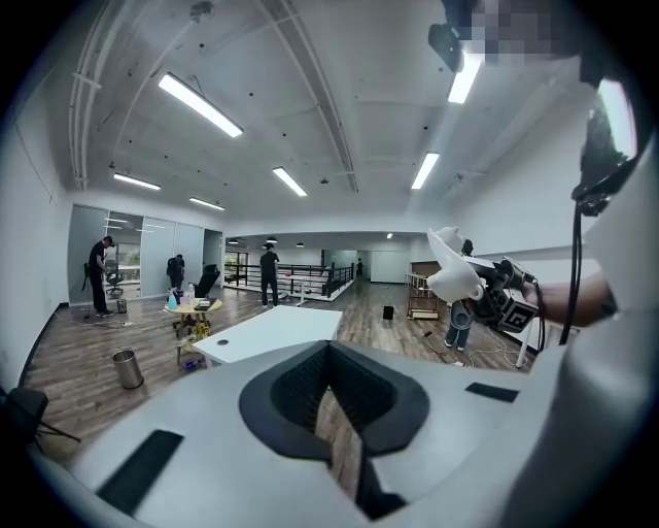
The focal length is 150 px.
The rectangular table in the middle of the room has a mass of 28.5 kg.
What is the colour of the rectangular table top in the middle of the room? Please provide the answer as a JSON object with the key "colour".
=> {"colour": "white"}
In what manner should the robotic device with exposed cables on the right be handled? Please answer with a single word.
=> Carefully
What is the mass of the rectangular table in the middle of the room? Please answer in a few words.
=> It is 28.5 kg.
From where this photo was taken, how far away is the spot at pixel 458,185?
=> ~2.82 m
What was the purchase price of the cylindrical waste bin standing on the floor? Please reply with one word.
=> Unknown
